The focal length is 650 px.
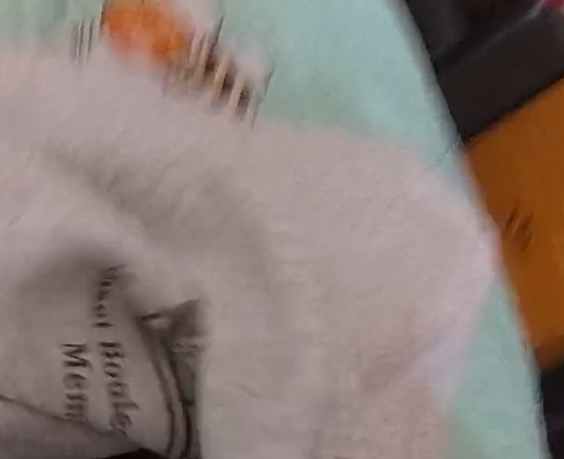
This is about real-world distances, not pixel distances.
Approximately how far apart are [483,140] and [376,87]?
72.1 centimetres

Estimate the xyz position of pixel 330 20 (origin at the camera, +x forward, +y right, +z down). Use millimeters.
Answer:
(532, 42, -181)

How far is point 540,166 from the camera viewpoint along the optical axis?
107.1 centimetres

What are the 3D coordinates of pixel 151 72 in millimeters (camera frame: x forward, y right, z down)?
(343, -71, -88)

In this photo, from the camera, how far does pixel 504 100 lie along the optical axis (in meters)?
1.116

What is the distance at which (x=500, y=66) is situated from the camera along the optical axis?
3.491 ft

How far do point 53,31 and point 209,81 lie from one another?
0.098 meters

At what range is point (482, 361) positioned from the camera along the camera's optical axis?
1.312ft

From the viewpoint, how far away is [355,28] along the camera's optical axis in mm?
556

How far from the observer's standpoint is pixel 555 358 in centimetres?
110.7

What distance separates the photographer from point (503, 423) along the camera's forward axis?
0.379m

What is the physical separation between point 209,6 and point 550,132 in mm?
826

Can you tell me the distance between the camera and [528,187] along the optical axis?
1.082 metres
